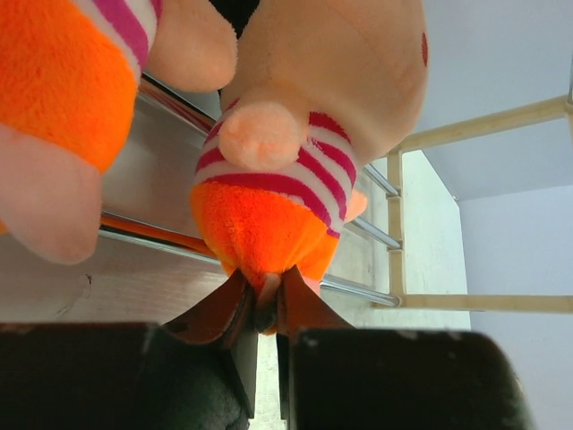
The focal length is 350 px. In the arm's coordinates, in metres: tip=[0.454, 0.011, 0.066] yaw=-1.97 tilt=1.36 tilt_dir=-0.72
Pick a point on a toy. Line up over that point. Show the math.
Toy: pixel (74, 55)
Where the gripper would land: (272, 259)
Gap right in the image ≈ -0.100 m
Gap up in the image ≈ 0.014 m
Image right, in the arm's axes = (cos(yaw), sin(yaw)) = (cos(-1.97), sin(-1.97)) = (-0.389, -0.921)
Image up, in the arm's axes = (-sin(yaw), cos(yaw)) = (0.921, -0.389)
Move = gap right × image right + gap up × image up = -0.100 × (-0.389, -0.921) + 0.014 × (0.921, -0.389) = (0.052, 0.087) m
Goal = tip + move = (0.454, 0.011) + (0.052, 0.087) = (0.506, 0.098) m
Distance to move = √(0.052² + 0.087²) = 0.101 m
Lined up before moving (within 0.02 m)? 0.101 ≥ 0.02, so no
